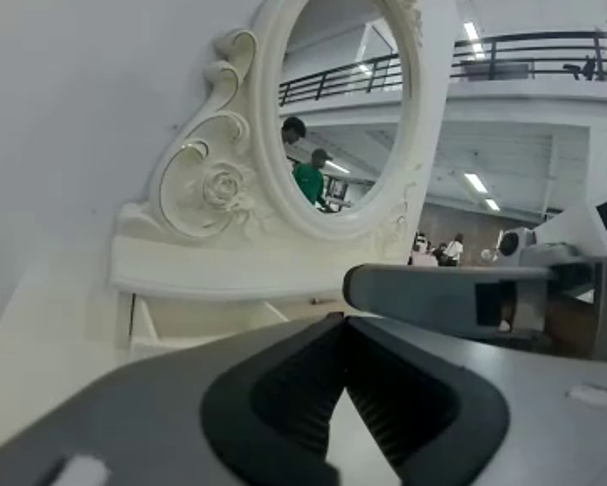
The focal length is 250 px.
How far off is the surface at 550,25 from whoever took this picture in millimetres? -> Roughly 1881 mm
Looking at this photo, what's the depth of the surface at 334,396 in millimetres? -> Roughly 106 mm
Report the depth value at the surface at 505,195. (in millimetres) -> Roughly 4465 mm
If you measured straight from the surface at 461,2 to the surface at 285,354 with a ruler, what would you get in millimetres? -> Roughly 5433 mm
Looking at this photo, what's the depth of the surface at 171,300 in millimetres? -> Roughly 254 mm
